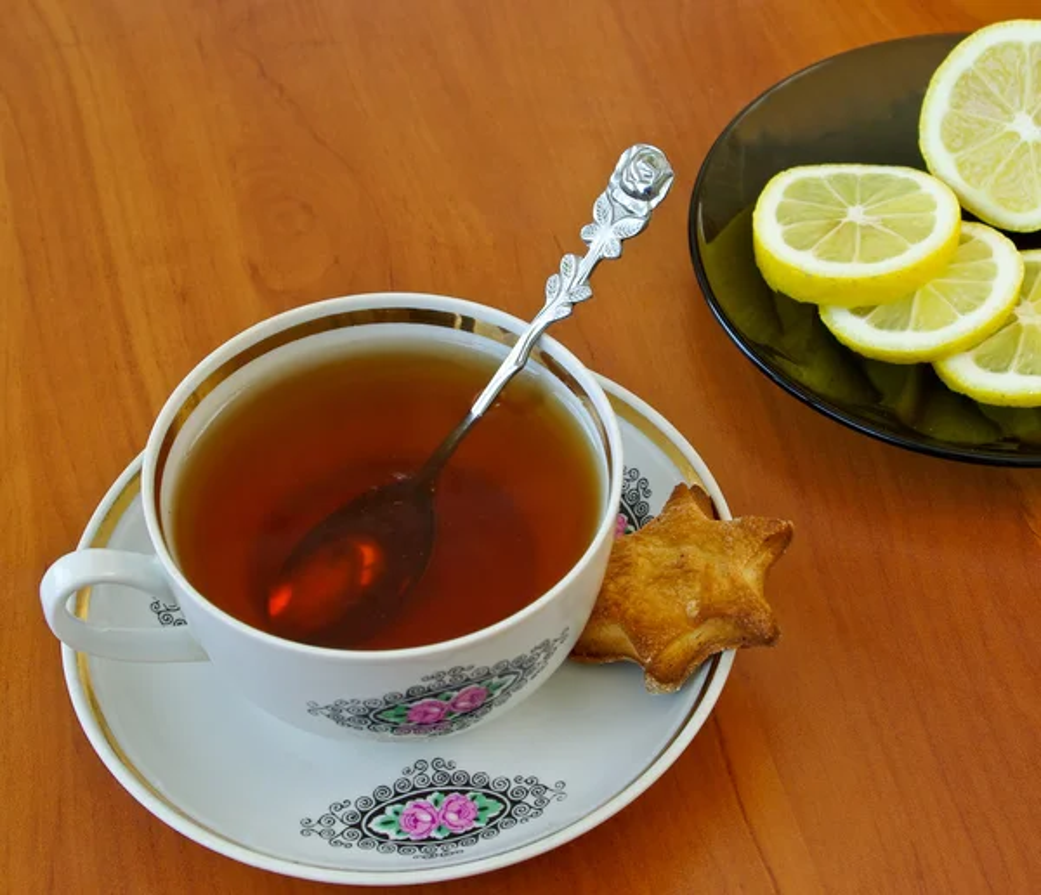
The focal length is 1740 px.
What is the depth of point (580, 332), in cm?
44.6
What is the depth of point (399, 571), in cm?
36.2
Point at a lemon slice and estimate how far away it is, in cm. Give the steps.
Location: (854, 233)
Opposite edges: (753, 238), (960, 226)
Size in pixels = sqrt((960 - 753)**2 + (238 - 226)**2) = 207 px
Physical size ~ 5.2 cm
Depth = focal length * physical size / size in pixels = 1740 * 5.2 / 207 = 43.7 cm
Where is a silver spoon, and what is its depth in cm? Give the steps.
Location: (403, 509)
Opposite edges: (299, 637), (663, 155)
Size in pixels = sqrt((663 - 299)**2 + (637 - 155)**2) = 604 px
Physical size ~ 12.7 cm
Depth = focal length * physical size / size in pixels = 1740 * 12.7 / 604 = 36.6 cm
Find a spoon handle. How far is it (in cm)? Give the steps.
Location: (575, 273)
Opposite edges: (425, 484), (661, 151)
Size in pixels = sqrt((661 - 425)**2 + (484 - 151)**2) = 408 px
Physical size ~ 9.1 cm
Depth = focal length * physical size / size in pixels = 1740 * 9.1 / 408 = 38.8 cm
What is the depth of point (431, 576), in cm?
36.0
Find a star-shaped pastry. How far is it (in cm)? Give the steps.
Location: (684, 590)
Opposite edges: (583, 661), (778, 519)
Size in pixels = sqrt((778 - 583)**2 + (661 - 519)**2) = 241 px
Physical size ~ 4.9 cm
Depth = focal length * physical size / size in pixels = 1740 * 4.9 / 241 = 35.4 cm
